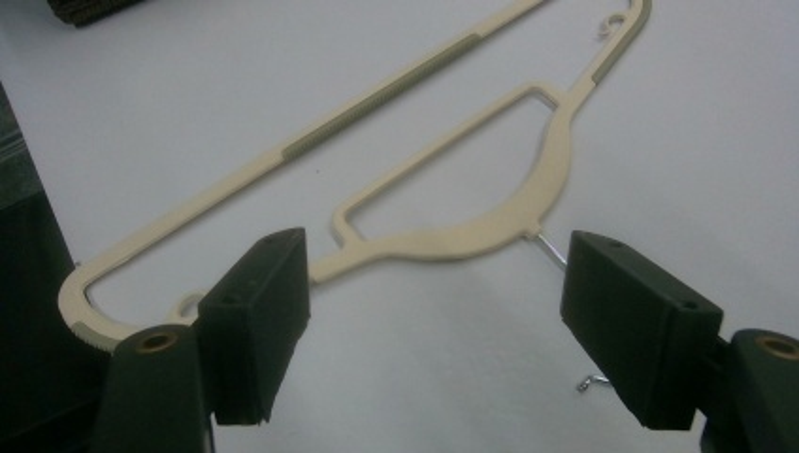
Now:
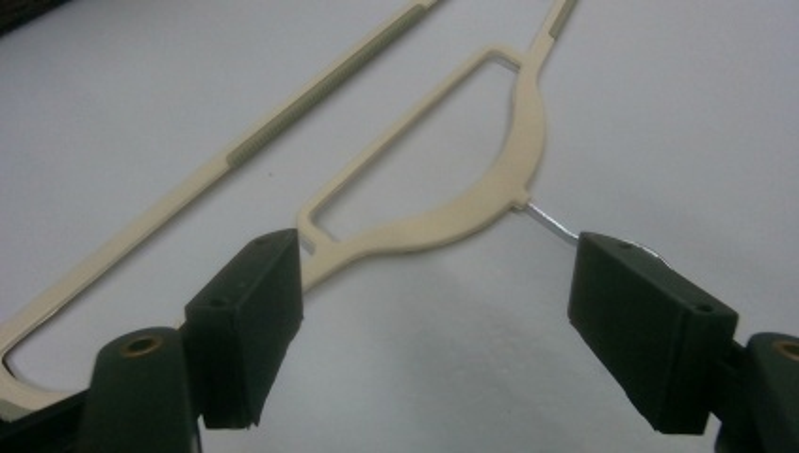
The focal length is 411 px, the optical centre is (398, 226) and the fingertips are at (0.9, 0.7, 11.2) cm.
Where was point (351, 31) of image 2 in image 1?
[410, 49]
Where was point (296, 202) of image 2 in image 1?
[337, 199]
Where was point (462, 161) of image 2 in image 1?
[487, 186]
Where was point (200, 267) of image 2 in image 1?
[245, 243]
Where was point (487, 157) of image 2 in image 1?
[510, 186]
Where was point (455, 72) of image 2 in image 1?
[496, 102]
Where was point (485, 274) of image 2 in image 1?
[488, 291]
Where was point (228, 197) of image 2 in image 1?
[278, 186]
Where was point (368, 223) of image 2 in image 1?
[394, 229]
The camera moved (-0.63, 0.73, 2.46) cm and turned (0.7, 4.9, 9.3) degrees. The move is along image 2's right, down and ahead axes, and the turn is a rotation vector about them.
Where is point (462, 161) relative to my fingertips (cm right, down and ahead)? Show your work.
Match in image 1: (487, 186)
Lens distortion: small
With the camera's turn undone = (487, 186) rotated by (-0.7, -4.9, -9.3) degrees = (444, 181)
Shift in y = 181 − 161 = 20 px
Pixels from centre = 181 − 226 = -45 px
Depth = (focal length × move down − pixels from centre × move ahead) / shift = (411 × 0.73 − (-45) × 2.46) / 20 = (300.03 − (-110.7)) / 20 = 410.73 / 20 = 20.5 cm
Right of the camera = (x − centre x) × depth / focal length = (462 − 398) × 20.5 / 411 = 3.2 cm
Down from the camera = (y − centre y) × depth / focal length = (161 − 226) × 20.5 / 411 = -3.2 cm
Offset = (right, down, depth) − fingertips = (3.2, -3.2, 20.5) − (0.9, 0.7, 11.2) = (2.3, -3.9, 9.3) cm
Would the fingertips close on that exact spot? no
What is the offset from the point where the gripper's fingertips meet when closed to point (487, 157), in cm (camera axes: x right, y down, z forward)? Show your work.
Match in image 1: (510, 186)
Lens distortion: small
With the camera's turn undone = (510, 186) rotated by (-0.7, -4.9, -9.3) degrees = (466, 177)
Shift in x = 466 − 487 = -21 px
Pixels from centre = 466 − 398 = 68 px
Depth = (focal length × move right − pixels from centre × move ahead) / shift = (411 × (-0.63) − 68 × 2.46) / (-21) = (-258.93 − 167.28) / (-21) = -426.21 / (-21) = 20.3 cm
Right of the camera = (x − centre x) × depth / focal length = (487 − 398) × 20.3 / 411 = 4.4 cm
Down from the camera = (y − centre y) × depth / focal length = (157 − 226) × 20.3 / 411 = -3.4 cm
Offset = (right, down, depth) − fingertips = (4.4, -3.4, 20.3) − (0.9, 0.7, 11.2) = (3.5, -4.1, 9.1) cm
Would the fingertips close on that exact spot? no
